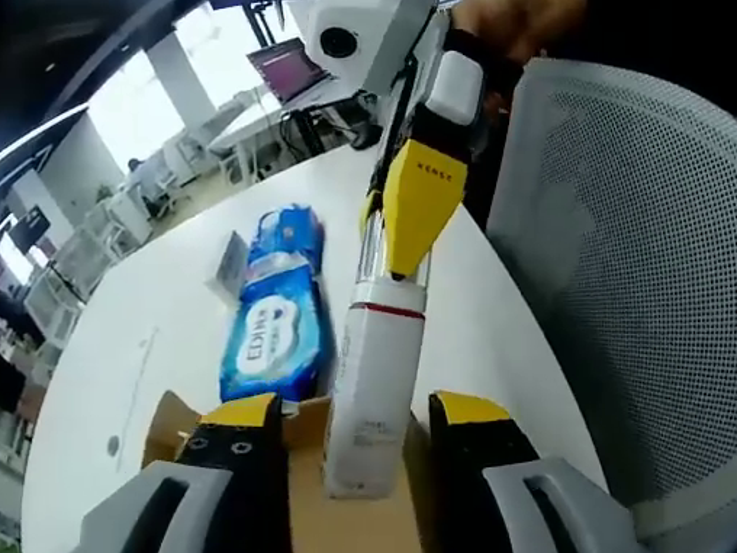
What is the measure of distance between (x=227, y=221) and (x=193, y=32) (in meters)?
4.849

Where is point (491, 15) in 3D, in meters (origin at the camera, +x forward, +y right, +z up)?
(0.130, 0.081, 0.164)

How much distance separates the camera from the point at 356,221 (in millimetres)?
474

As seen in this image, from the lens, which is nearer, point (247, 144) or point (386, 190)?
point (386, 190)

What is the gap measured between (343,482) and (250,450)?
0.048m

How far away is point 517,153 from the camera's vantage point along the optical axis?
0.926ft

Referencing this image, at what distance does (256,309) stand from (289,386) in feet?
0.436

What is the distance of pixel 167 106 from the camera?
3603 mm

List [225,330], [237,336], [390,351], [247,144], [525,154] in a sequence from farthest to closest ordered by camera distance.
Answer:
[247,144] → [225,330] → [237,336] → [525,154] → [390,351]

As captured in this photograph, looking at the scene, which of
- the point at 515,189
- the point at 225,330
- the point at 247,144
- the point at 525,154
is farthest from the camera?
the point at 247,144

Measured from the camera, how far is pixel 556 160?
23.3 centimetres

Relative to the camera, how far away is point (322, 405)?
0.609ft

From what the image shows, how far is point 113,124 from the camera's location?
11.206 ft

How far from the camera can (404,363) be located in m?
0.110

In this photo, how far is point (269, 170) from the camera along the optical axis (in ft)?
7.796

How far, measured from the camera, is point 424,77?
109 mm

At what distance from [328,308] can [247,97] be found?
13.003 ft

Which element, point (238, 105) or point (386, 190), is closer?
point (386, 190)

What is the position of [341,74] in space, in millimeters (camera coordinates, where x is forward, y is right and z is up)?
(160, -16, 125)

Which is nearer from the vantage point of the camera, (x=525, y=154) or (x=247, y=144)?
(x=525, y=154)

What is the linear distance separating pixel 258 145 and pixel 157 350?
2256 mm

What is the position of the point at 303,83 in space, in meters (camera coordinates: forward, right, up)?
(0.927, -0.228, 0.690)

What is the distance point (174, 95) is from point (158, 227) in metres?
2.239
